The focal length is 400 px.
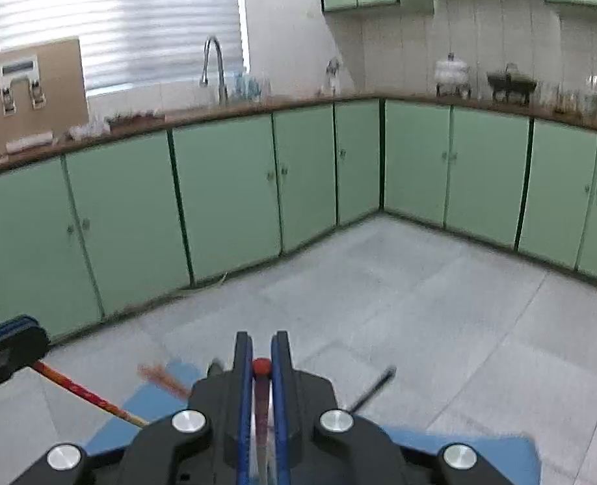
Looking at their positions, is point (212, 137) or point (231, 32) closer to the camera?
point (212, 137)

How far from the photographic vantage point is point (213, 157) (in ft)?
5.230

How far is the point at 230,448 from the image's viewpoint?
7.3 centimetres

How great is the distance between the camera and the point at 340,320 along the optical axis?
153.4cm

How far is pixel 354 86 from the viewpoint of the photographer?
280.2cm

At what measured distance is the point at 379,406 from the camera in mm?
1119

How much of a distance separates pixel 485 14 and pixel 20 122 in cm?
254.6

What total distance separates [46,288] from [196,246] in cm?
65.8

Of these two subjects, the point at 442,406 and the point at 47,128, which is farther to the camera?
the point at 47,128

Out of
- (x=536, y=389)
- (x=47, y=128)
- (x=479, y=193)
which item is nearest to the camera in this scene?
(x=536, y=389)

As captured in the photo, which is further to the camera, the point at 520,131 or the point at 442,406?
the point at 520,131

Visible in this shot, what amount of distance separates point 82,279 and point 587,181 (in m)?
2.212

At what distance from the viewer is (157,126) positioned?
55.13 inches

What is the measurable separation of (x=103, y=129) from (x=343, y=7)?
70.42 inches

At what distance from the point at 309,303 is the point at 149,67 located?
1.414 metres

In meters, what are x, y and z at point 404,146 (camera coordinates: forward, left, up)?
(2.245, -0.630, 0.560)

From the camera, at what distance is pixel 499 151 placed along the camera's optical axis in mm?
1805

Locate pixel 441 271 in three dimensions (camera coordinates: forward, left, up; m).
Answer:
(1.846, -0.693, -0.137)

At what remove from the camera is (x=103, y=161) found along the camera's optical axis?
1297 mm

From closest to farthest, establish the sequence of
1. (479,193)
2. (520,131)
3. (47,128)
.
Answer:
(47,128), (520,131), (479,193)

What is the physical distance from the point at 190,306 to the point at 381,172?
143.8 centimetres

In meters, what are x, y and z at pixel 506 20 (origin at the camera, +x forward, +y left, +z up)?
(1.900, -1.287, 1.328)

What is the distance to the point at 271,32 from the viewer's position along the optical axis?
2209 mm
